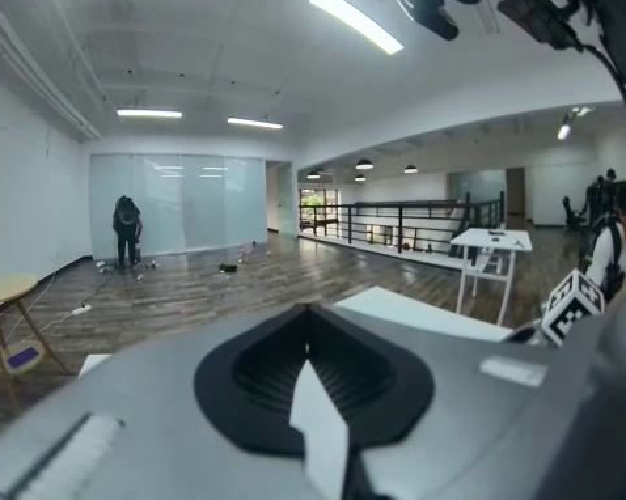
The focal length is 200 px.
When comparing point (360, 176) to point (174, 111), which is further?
point (360, 176)

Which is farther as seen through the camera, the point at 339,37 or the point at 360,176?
the point at 360,176

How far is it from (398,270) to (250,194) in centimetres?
353.3

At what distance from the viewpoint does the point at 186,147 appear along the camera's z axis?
10.852 ft

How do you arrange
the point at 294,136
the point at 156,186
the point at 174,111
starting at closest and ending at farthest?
the point at 174,111
the point at 156,186
the point at 294,136

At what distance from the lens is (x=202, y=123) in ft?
10.99

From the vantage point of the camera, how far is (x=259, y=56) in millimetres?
2101

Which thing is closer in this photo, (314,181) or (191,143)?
(191,143)

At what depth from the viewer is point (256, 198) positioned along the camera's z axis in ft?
14.70

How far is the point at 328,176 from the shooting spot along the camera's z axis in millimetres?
5007

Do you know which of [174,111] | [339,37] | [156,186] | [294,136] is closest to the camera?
[339,37]

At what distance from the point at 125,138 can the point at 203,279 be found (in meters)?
3.37

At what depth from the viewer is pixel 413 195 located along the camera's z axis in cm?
516.4

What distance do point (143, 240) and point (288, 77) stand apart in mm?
4286

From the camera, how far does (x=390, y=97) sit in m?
2.49

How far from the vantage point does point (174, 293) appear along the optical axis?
2.04 m

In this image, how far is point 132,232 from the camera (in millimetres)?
2531

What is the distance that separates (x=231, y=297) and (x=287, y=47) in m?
3.57

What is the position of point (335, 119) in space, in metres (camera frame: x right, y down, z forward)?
(0.511, -2.681, 3.519)

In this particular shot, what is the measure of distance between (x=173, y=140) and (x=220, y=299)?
3.50m

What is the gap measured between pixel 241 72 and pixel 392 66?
2.59 meters

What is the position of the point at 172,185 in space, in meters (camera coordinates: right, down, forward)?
(-2.896, -1.237, 3.336)

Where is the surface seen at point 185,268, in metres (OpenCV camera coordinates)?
(-2.007, 0.363, 2.817)
